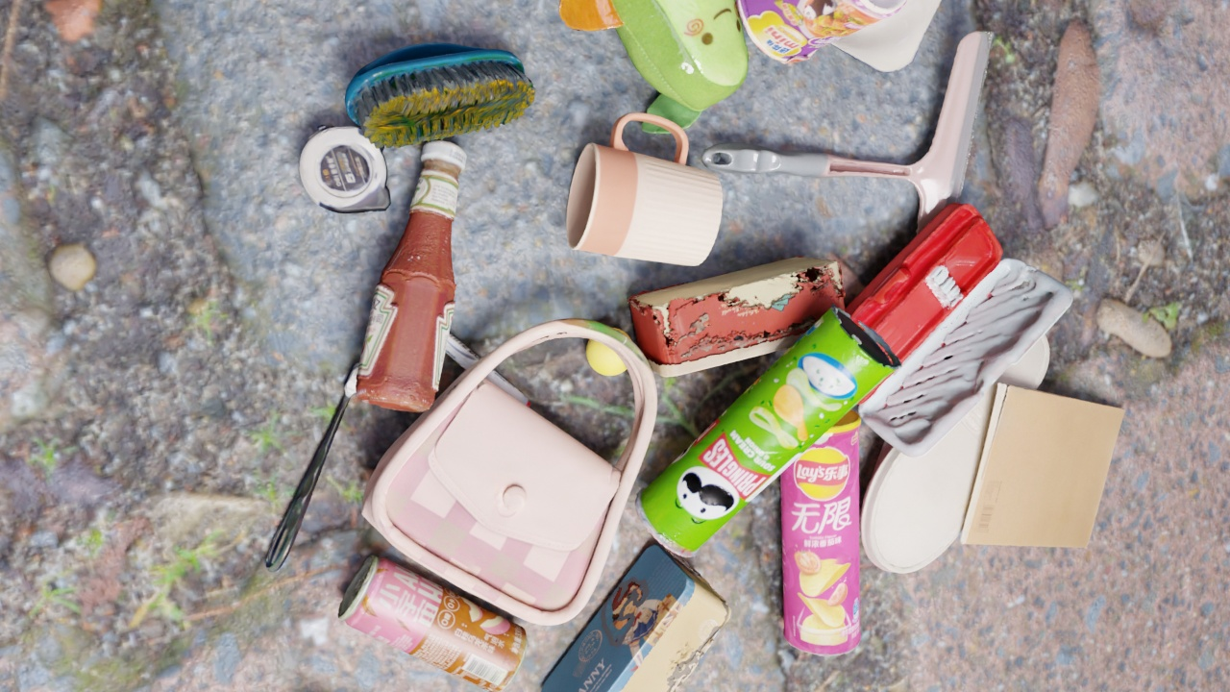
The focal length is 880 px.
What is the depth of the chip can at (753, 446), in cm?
71.2
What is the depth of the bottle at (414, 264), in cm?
66.8
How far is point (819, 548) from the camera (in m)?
0.745
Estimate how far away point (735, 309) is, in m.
0.694
